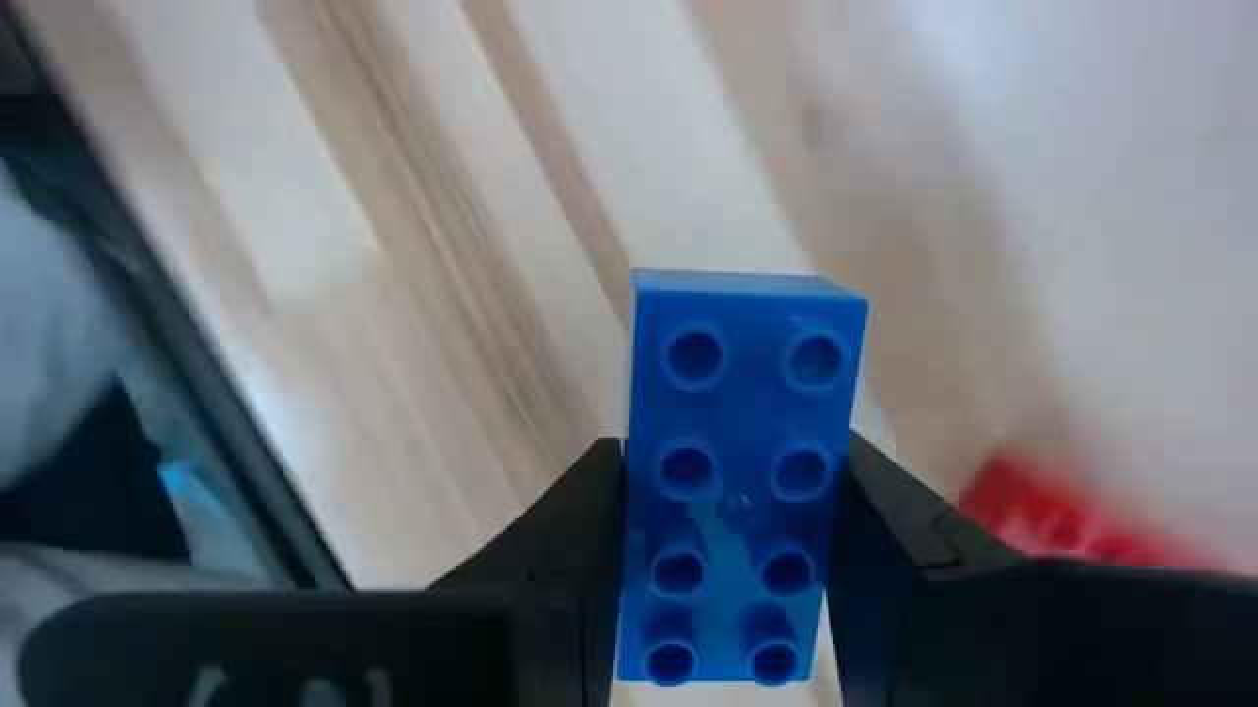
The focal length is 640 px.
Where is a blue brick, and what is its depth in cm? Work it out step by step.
Position in the image: (749, 340)
Endpoints: (627, 475), (833, 484)
Span in the image = √((833 - 627)² + (484 - 475)²) = 206 px
Actual span ≈ 2.8 cm
Distance from the camera = focal length · actual span / span in the image = 640 · 2.8 / 206 = 8.7 cm
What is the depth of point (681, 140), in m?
0.139
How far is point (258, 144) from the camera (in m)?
0.150
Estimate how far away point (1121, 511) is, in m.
0.141
